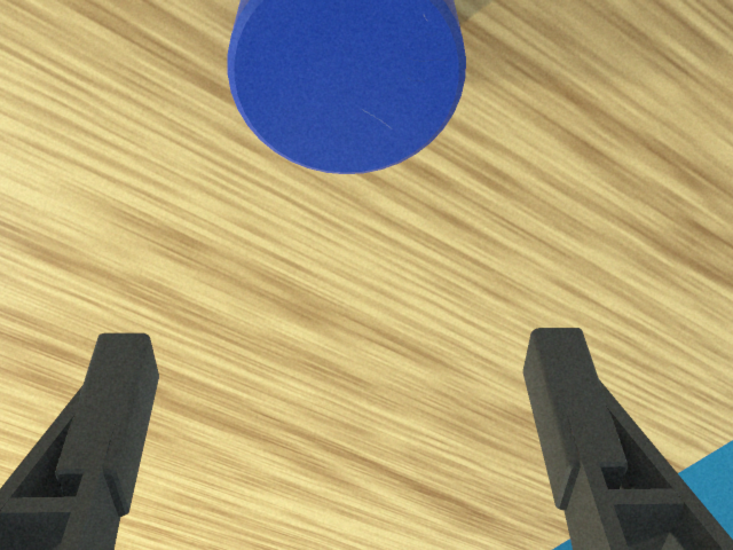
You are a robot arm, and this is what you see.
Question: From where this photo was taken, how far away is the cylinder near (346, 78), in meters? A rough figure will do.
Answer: The camera sees the cylinder near (346, 78) at a depth of 0.14 m.

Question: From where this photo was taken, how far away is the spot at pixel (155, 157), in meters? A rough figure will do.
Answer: The camera sees the spot at pixel (155, 157) at a depth of 0.20 m.

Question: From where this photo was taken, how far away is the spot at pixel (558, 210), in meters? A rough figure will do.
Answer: The camera sees the spot at pixel (558, 210) at a depth of 0.21 m.

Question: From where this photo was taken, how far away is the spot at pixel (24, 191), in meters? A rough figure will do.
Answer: The camera sees the spot at pixel (24, 191) at a depth of 0.21 m.

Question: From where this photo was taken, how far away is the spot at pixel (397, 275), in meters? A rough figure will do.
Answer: The camera sees the spot at pixel (397, 275) at a depth of 0.23 m.

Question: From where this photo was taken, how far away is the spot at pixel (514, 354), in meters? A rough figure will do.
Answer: The camera sees the spot at pixel (514, 354) at a depth of 0.25 m.

